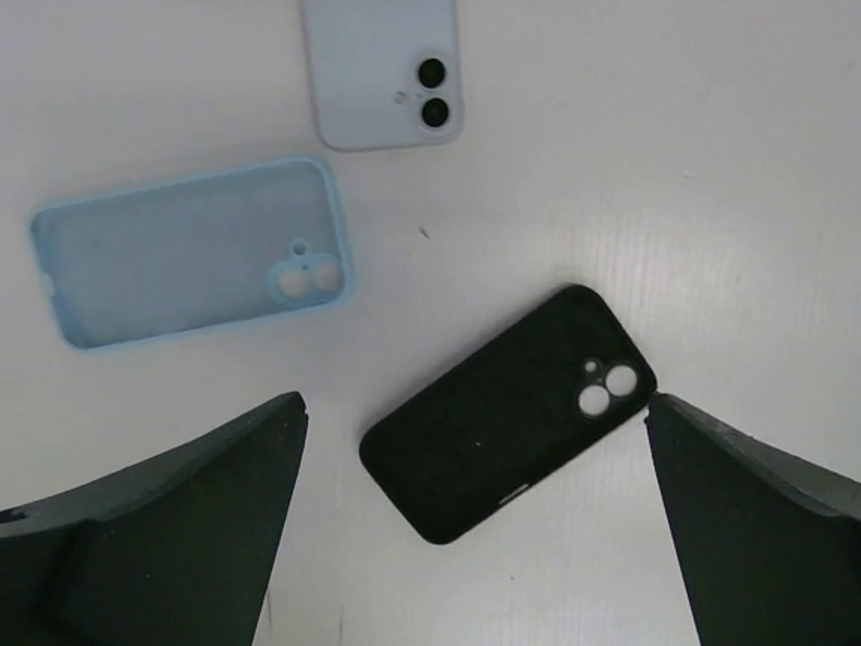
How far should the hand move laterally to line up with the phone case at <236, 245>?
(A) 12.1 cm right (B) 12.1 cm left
B
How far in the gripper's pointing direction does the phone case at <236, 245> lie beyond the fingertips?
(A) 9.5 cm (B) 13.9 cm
B
